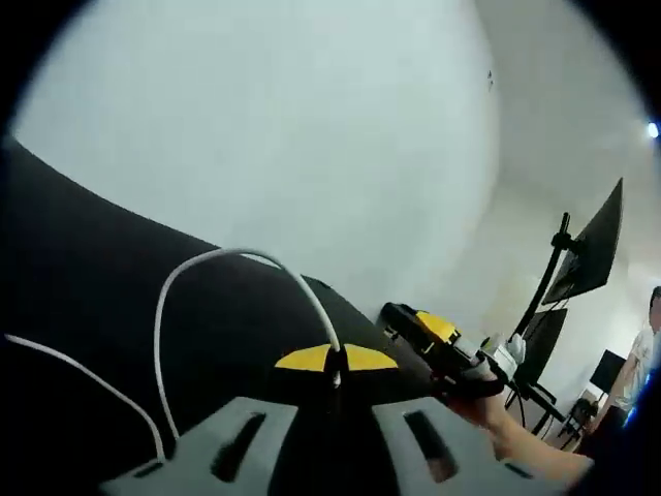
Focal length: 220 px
What is the Euclidean distance between the spot at (381,332) and the spot at (370,262) (meters)?
0.324 metres
What's the spatial distance between the spot at (264,308) and the spot at (317,268) (meters)?
0.327 metres
The spot at (494,256) is how far from the camera (meters)?
1.810 metres
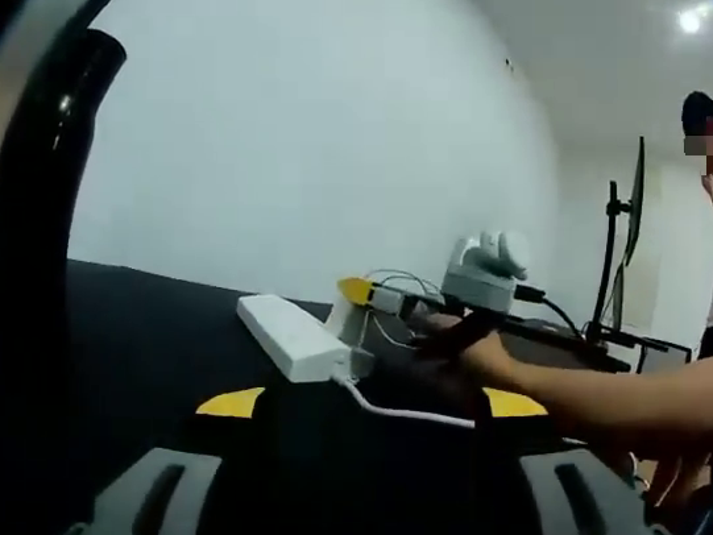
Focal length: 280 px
What is the Euclidean distance between the spot at (440,258) and the spot at (345,70) (meters)?
0.723 metres
What's the spatial distance between the spot at (385,417) and the spot at (580,215) (meters)?
2.789 metres
The spot at (345,70) is how far from the camera (meters)?
0.625 metres
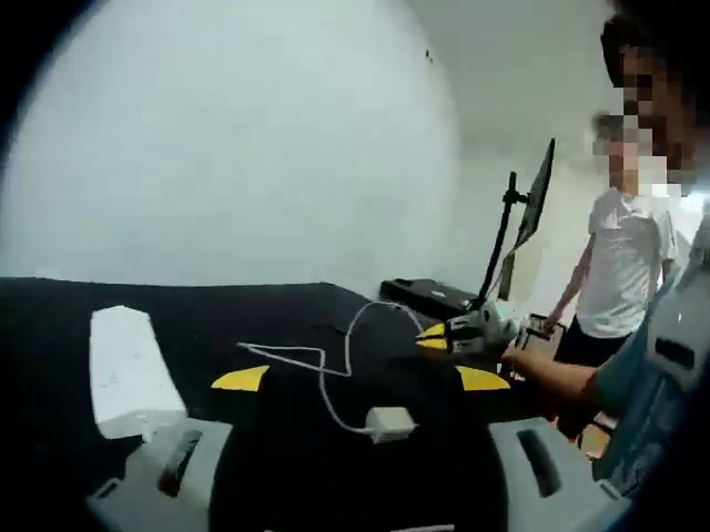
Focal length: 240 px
What is the Euclidean distance between the spot at (304,308) and the spot at (435,184) (meters)?
1.529 metres
What's the spatial distance between the spot at (401,350) and the spot at (443,253) (meters)?
2.154 metres
The spot at (208,114) is how far from the camera (meters)?
0.362 metres
